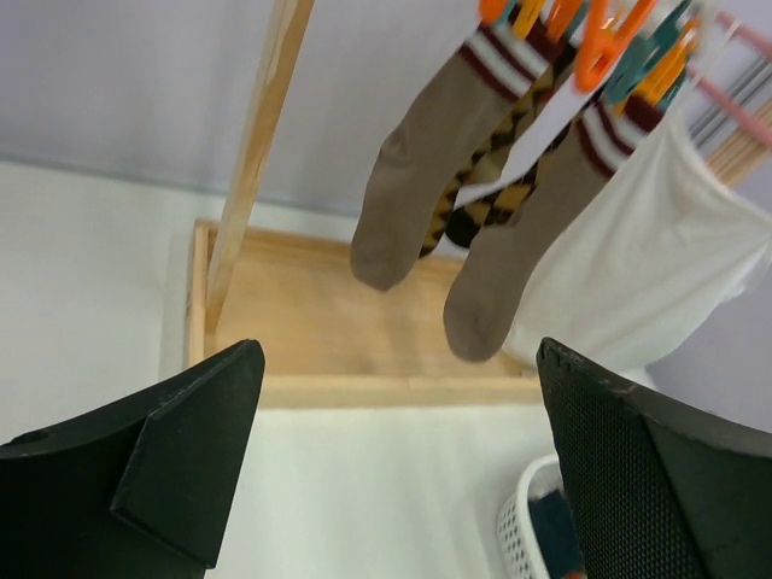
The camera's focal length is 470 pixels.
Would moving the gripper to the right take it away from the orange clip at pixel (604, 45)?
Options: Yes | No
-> No
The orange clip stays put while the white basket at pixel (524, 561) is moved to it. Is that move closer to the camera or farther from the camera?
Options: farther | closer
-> closer
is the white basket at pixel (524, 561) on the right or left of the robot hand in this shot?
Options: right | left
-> right
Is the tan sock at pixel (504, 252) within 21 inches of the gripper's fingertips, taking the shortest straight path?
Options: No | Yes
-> Yes
